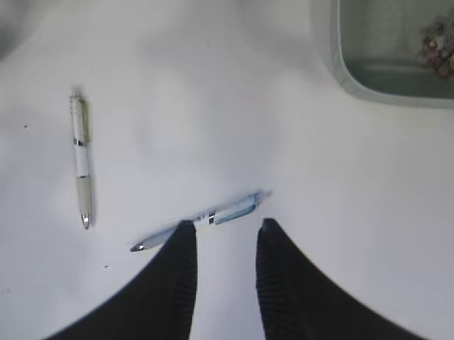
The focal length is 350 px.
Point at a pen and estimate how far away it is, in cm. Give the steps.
Pixel: (79, 105)
Edges: (78, 90), (86, 228)
Size in pixels = √((86 - 78)² + (228 - 90)²) = 138 px
Actual size ≈ 14.4 cm
Depth = focal length × actual size / size in pixels = 350 × 14.4 / 138 = 36.5 cm
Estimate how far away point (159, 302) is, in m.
0.07
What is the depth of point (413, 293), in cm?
31.8
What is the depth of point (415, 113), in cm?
31.7
